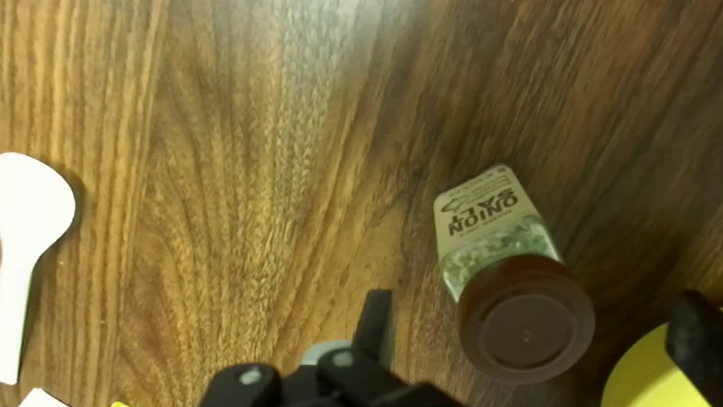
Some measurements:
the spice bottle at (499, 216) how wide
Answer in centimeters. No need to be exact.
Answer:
4 cm
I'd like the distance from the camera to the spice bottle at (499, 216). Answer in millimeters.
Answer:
191 mm
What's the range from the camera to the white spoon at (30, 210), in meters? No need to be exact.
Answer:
0.24 m
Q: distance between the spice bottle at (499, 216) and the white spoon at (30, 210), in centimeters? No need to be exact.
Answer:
22 cm
